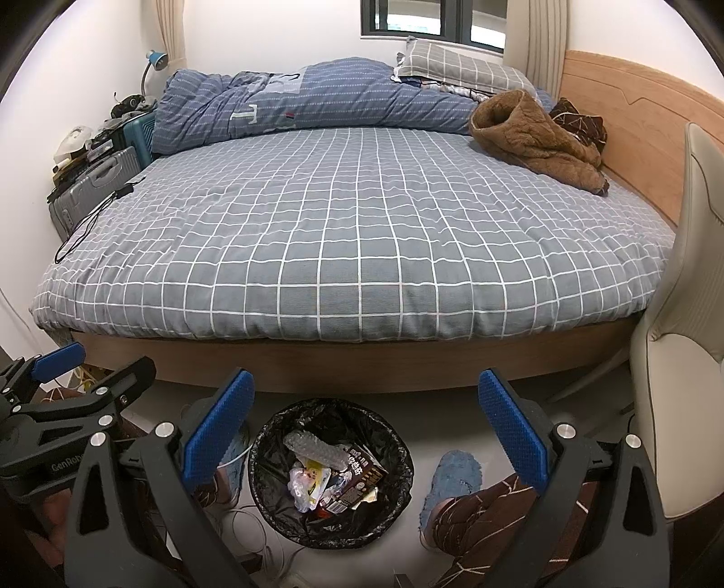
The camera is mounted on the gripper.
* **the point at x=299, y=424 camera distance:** 18.1 in
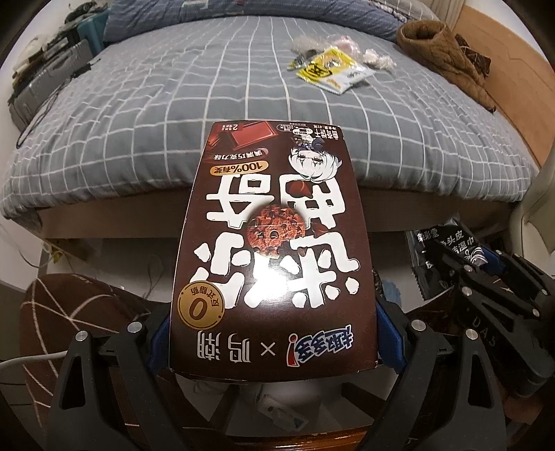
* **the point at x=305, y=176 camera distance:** 4.3 in
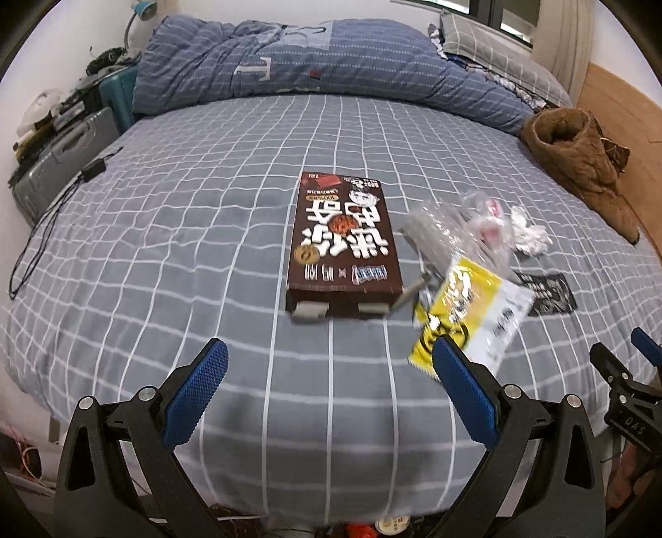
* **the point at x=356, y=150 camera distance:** 16.7 in
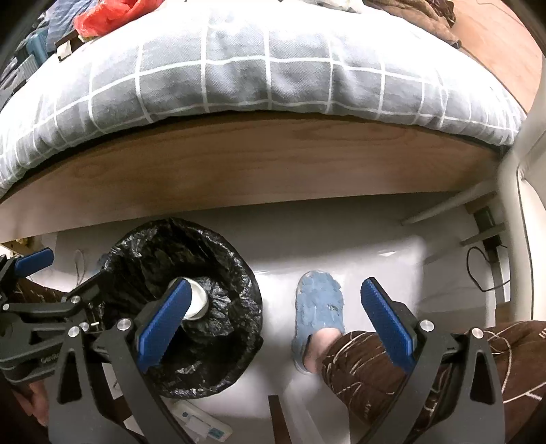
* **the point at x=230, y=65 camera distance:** 4.4 in
